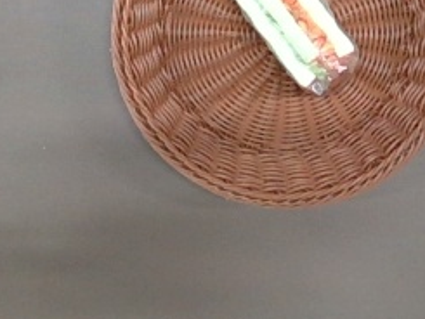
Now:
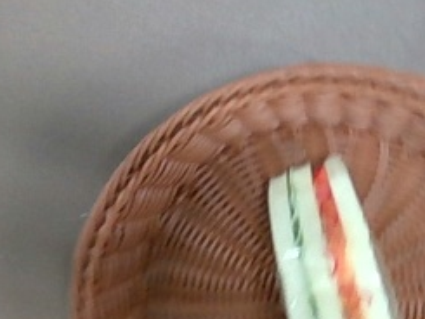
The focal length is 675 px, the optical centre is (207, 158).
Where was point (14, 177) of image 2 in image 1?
[54, 45]
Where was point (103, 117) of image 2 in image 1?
out of view
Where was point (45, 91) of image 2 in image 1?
out of view
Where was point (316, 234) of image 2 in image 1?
out of view
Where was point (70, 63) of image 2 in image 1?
out of view
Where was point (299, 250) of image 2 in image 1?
out of view
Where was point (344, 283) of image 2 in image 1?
out of view
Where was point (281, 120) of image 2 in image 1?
out of view
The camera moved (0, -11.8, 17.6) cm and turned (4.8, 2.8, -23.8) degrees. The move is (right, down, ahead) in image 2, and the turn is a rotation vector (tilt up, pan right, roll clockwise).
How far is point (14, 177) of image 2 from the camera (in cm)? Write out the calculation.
In image 1: (54, 45)
Lens distortion: small
With the camera's turn undone = (54, 45) rotated by (-4.8, -2.8, 23.8) degrees = (69, 42)
Disparity in y = 42 - 177 = -135 px
Pixels from centre = 42 - 158 = -116 px
Depth = (focal length * move down - pixels from centre * move ahead) / disparity = (675 * (-11.8) - (-116) * 17.6) / (-135) = (-7965 - (-2041.6)) / (-135) = -5923.4 / (-135) = 43.9 cm
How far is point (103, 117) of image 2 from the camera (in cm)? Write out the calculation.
In image 1: out of view, so can't triangulate
Estimated depth ~ 42.6 cm
